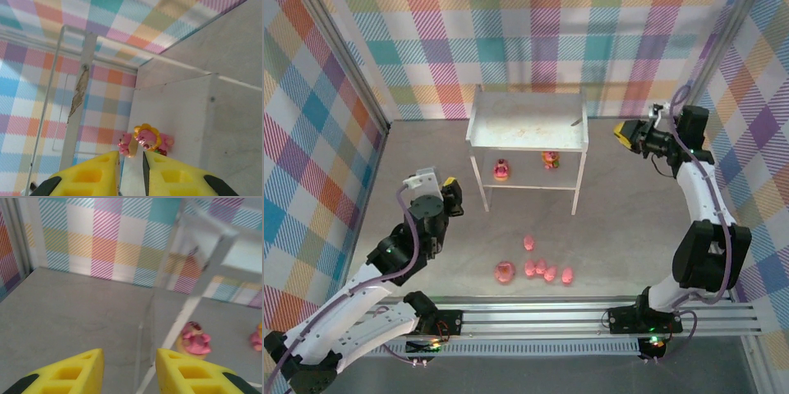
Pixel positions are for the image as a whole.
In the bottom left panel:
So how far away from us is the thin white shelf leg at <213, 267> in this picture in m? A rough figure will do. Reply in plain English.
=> That's 0.13 m.
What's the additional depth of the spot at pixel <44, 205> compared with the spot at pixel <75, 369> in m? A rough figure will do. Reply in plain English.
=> That's about 0.44 m.
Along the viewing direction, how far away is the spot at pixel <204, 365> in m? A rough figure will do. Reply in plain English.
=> The camera is 0.07 m from the spot at pixel <204, 365>.
